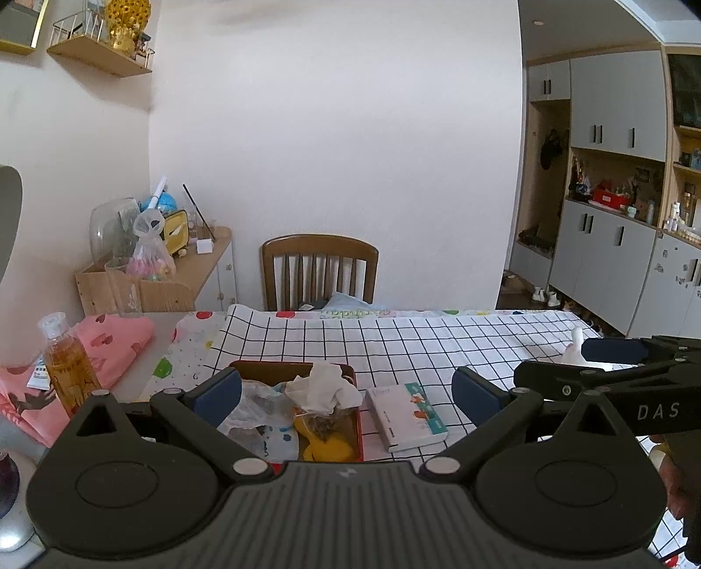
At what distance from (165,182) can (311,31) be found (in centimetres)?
82.4

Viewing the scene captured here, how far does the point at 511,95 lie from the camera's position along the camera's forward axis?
118.9cm

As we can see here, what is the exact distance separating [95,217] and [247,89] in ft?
2.54

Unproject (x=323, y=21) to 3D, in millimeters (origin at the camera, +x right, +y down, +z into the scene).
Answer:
(-94, -1079, 978)

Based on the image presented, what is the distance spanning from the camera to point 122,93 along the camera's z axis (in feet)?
2.50

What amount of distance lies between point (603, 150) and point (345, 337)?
251.9 centimetres

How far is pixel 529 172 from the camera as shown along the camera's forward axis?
279.5cm

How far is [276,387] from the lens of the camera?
17.53 inches

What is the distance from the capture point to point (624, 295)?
171.8 centimetres

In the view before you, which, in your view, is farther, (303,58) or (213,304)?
(303,58)

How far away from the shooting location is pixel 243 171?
3.888 feet

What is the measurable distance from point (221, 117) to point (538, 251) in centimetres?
282.2

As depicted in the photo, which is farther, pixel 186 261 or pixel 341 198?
pixel 341 198

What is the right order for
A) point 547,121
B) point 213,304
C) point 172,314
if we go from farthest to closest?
1. point 547,121
2. point 213,304
3. point 172,314

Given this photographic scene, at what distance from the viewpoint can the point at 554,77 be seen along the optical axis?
6.616ft

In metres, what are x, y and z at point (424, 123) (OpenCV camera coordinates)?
(0.322, -0.698, 1.209)

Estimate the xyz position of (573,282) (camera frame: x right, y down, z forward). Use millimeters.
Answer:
(1893, -81, 2264)

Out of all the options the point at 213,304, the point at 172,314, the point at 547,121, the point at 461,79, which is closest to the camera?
the point at 172,314

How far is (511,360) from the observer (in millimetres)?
581

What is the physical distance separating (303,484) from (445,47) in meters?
1.55

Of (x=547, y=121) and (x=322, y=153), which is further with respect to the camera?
(x=547, y=121)

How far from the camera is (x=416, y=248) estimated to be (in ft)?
4.67

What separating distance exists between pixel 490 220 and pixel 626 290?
1.37m
